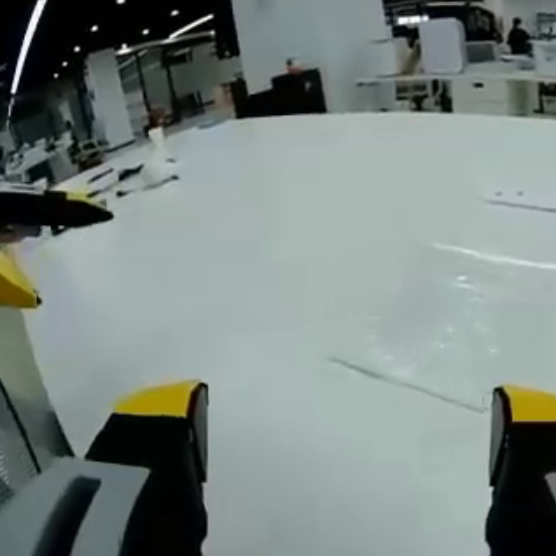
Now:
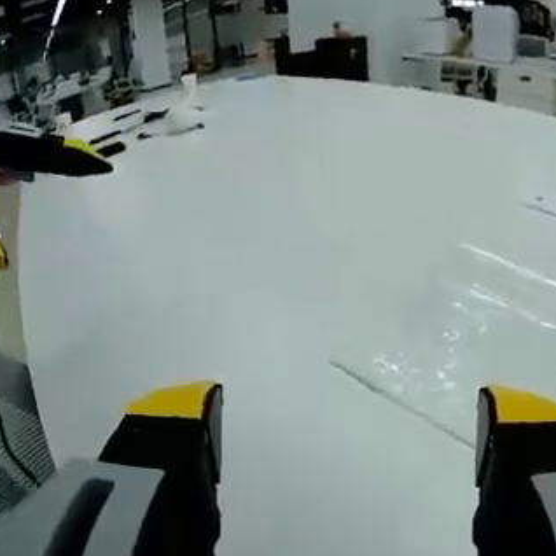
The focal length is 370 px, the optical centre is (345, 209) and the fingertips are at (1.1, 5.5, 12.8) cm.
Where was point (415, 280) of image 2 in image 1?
[394, 281]
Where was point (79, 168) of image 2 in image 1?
[83, 219]
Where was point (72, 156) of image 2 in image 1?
[76, 208]
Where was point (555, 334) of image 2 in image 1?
[529, 307]
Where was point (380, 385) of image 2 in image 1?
[378, 371]
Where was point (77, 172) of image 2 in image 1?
[82, 222]
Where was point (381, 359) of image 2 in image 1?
[376, 351]
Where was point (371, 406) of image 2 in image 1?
[368, 390]
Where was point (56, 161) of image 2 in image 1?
[62, 214]
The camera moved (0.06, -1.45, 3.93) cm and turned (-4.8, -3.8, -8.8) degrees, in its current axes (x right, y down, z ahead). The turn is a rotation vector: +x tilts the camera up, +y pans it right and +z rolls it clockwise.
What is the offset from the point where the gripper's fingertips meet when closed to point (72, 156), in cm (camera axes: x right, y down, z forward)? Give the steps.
Match in image 1: (76, 208)
Lens distortion: significant, but it mostly cancels in the depth
Without the rotation = (76, 208) rotated by (4.8, 3.8, 8.8) degrees = (115, 140)
Disparity in x = 115 - 72 = 43 px
Pixels from centre = 115 - 345 = -230 px
Depth = (focal length * move right - pixels from centre * move ahead) / disparity = (370 * 0.06 - (-230) * 3.93) / 43 = (22.2 - (-903.9)) / 43 = 926.1 / 43 = 21.5 cm
Right of the camera: about -20.1 cm
Down from the camera: about -3.9 cm
From the fingertips = (right, down, depth) - fingertips = (-20.1, -3.9, 21.5) - (1.1, 5.5, 12.8) = (-21.2, -9.4, 8.7) cm
Would closing now pinch that exact spot? no
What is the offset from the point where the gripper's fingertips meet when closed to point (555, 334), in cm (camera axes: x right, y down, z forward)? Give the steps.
Match in image 1: (529, 307)
Lens distortion: too large to triangulate
Estimated depth: about 26.7 cm
Right of the camera: about 17.9 cm
Down from the camera: about 10.8 cm
From the fingertips = (right, down, depth) - fingertips = (17.9, 10.8, 26.7) - (1.1, 5.5, 12.8) = (16.8, 5.3, 13.9) cm
Would closing now pinch that exact spot? no
